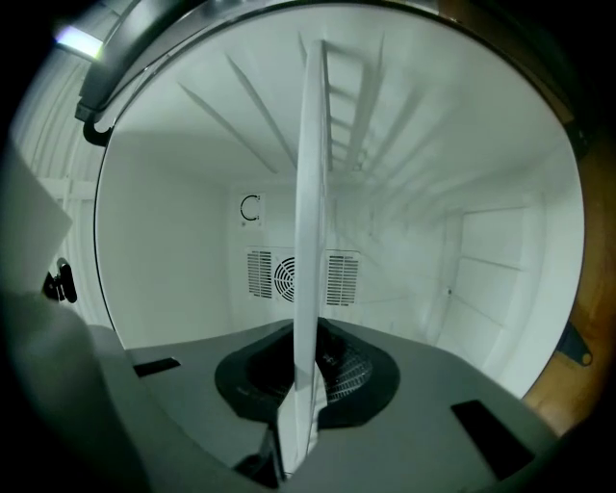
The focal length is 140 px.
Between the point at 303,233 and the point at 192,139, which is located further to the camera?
the point at 192,139

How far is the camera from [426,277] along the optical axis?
0.206m

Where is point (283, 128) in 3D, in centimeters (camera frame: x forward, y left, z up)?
(12.0, 2.7, 11.9)

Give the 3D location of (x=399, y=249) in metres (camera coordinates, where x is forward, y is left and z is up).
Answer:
(0.213, -0.144, -0.004)

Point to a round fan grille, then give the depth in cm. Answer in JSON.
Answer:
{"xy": [285, 275], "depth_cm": 24.0}

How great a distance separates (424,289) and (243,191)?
1.190 feet

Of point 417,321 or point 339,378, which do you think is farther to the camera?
point 417,321

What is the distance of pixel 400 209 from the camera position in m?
0.207

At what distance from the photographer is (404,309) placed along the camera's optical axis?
0.220 metres

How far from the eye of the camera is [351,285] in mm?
232

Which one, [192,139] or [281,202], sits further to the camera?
[281,202]

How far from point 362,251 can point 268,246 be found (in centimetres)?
15.7

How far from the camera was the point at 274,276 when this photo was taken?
24.5 cm

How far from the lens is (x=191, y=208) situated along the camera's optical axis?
0.176m

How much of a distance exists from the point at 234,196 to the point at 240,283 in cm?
16.4

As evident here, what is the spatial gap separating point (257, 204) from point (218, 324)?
9.35 inches

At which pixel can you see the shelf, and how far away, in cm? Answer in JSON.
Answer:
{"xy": [310, 221], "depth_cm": 7.2}

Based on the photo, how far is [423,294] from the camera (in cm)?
21.0

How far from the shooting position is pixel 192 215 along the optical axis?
0.183 metres
